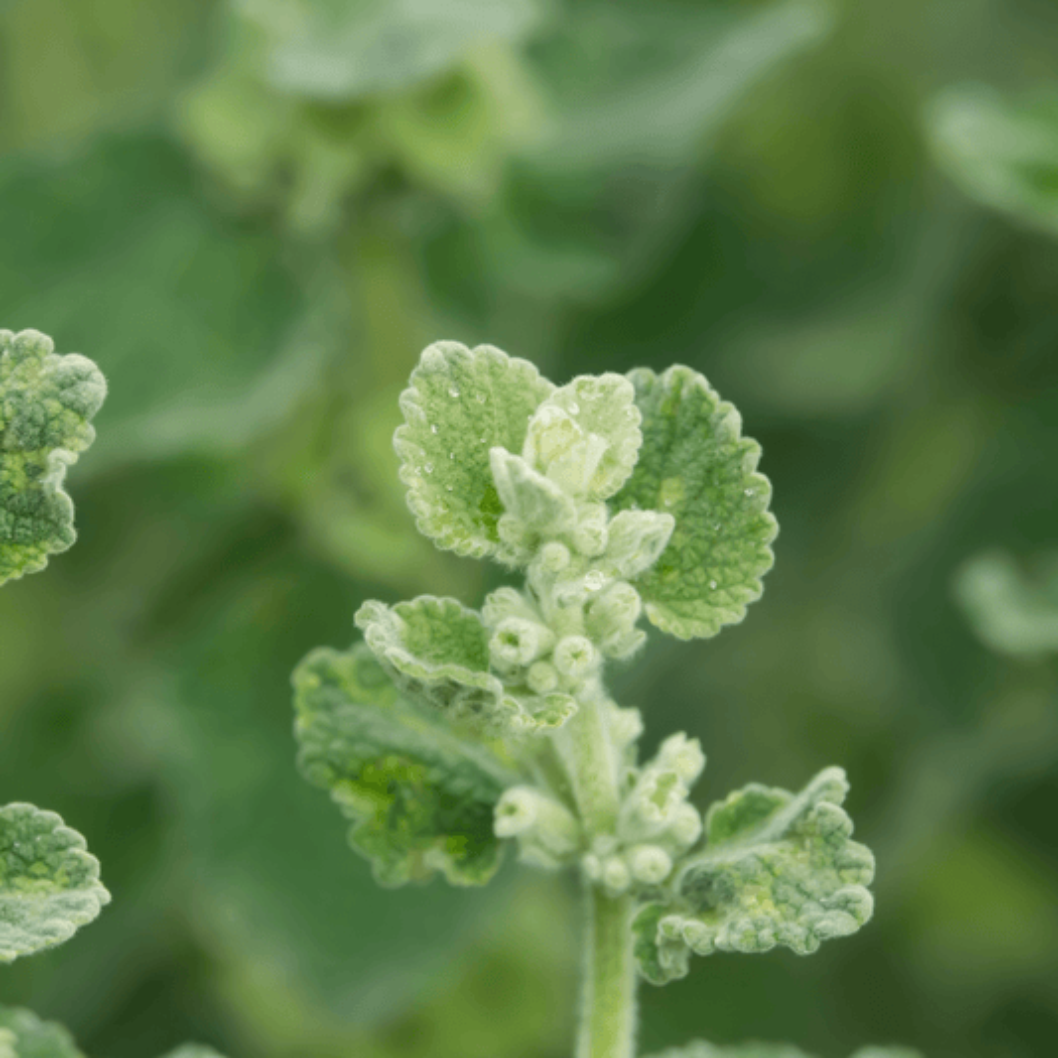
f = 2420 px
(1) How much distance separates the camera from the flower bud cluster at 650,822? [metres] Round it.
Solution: 0.19 m.
